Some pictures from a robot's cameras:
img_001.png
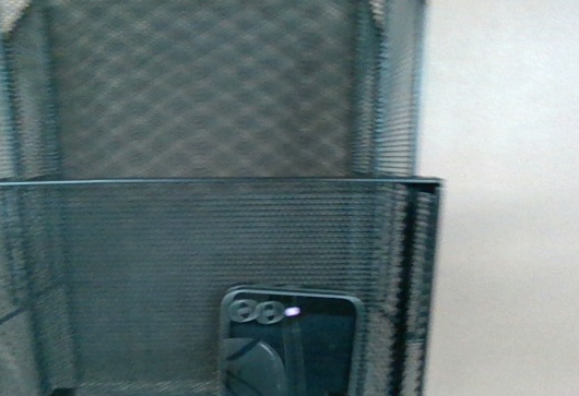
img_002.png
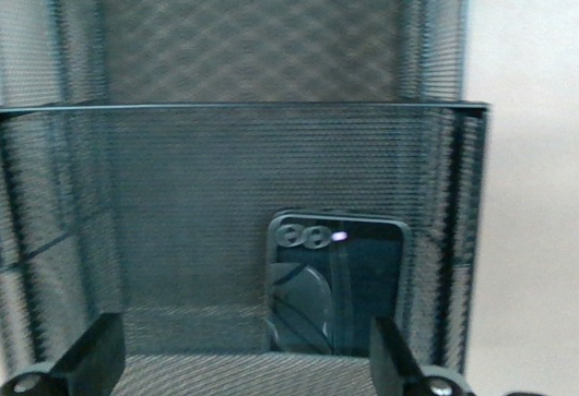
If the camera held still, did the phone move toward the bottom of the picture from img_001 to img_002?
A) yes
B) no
B)
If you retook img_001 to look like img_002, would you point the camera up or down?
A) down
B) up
A)
